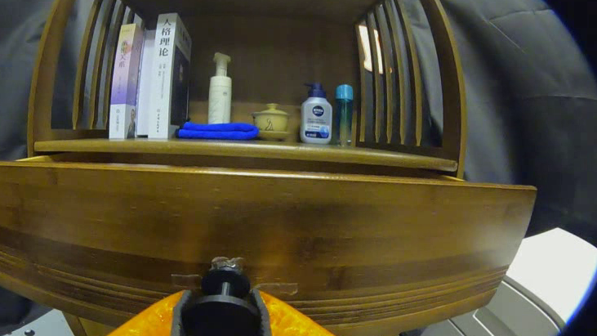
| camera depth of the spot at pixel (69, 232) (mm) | 120 |
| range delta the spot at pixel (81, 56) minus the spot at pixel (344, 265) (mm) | 132 |
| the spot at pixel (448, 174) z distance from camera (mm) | 301 |
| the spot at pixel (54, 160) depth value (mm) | 216 |
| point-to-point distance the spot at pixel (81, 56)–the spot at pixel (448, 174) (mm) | 569 |
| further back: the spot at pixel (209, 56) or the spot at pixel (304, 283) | spot at pixel (209, 56) |
